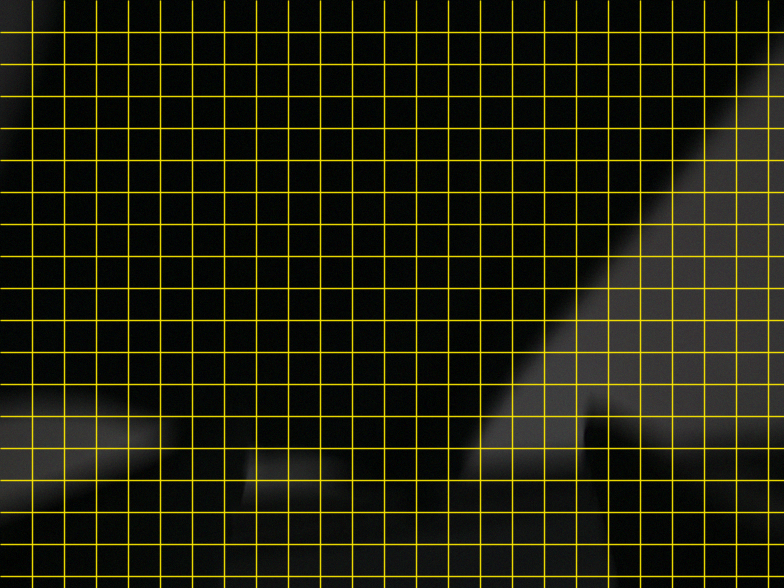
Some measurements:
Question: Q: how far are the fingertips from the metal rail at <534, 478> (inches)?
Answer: 8.2

